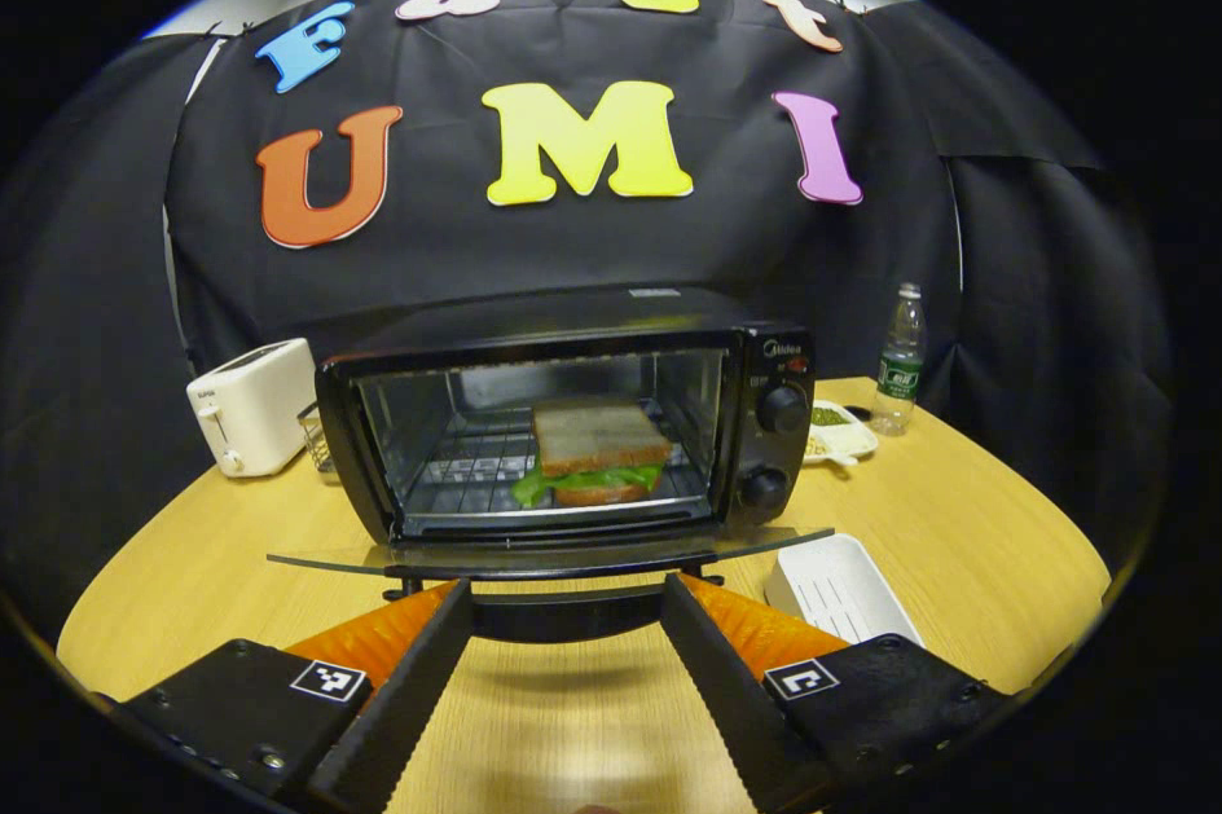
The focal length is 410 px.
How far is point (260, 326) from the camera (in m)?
0.624
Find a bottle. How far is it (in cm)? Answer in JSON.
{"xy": [902, 351], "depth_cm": 38.6}
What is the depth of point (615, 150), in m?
0.555
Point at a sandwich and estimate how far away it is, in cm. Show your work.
Position in the image: (603, 448)
Edge pixels: (538, 453), (670, 450)
Size in the image = √((670 − 538)² + (453 − 450)²) = 132 px
True size ≈ 10.0 cm
Distance = focal length × true size / size in the image = 410 × 10.0 / 132 = 31.1 cm
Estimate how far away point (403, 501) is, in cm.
32.1
